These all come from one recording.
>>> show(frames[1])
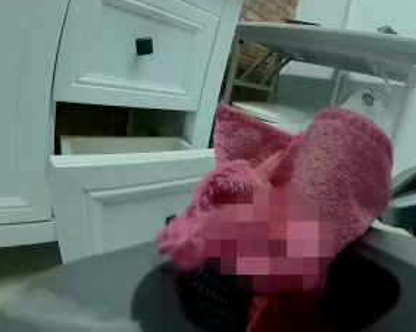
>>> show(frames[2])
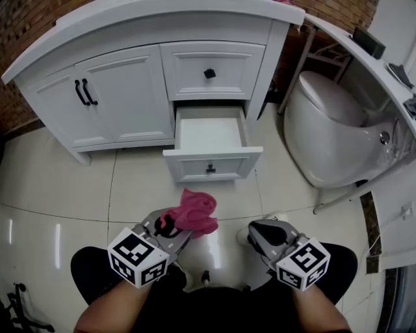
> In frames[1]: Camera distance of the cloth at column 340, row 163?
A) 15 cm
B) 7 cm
B)
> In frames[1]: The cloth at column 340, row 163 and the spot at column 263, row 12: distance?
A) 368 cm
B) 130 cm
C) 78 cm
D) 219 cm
B)
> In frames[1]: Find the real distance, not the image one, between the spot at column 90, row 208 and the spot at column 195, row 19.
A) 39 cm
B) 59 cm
A)
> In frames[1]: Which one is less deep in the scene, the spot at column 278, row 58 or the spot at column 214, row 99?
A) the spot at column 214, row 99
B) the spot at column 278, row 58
A)
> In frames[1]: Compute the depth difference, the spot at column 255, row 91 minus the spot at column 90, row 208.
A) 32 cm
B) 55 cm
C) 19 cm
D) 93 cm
D)
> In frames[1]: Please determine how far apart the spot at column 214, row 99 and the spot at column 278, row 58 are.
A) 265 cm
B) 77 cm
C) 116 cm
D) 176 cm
B)
